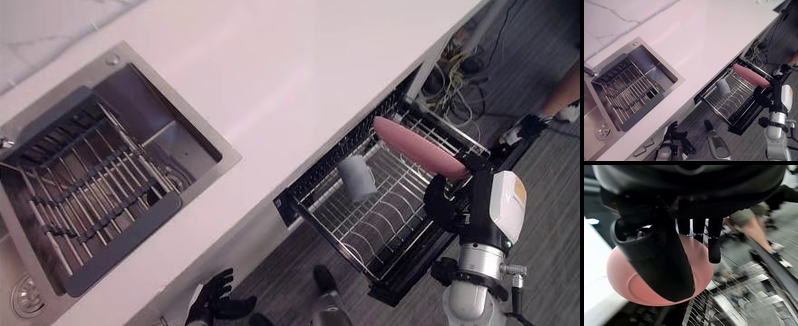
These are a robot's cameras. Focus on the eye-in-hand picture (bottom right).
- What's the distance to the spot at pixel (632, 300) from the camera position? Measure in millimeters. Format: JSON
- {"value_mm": 158}
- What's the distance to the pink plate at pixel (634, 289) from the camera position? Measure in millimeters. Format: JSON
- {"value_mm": 143}
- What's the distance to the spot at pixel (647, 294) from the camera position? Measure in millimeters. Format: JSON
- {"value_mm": 159}
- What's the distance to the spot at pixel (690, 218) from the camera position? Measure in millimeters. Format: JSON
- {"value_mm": 73}
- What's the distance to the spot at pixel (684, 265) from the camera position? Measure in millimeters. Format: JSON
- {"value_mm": 70}
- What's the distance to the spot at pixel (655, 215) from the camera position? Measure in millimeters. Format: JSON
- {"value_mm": 51}
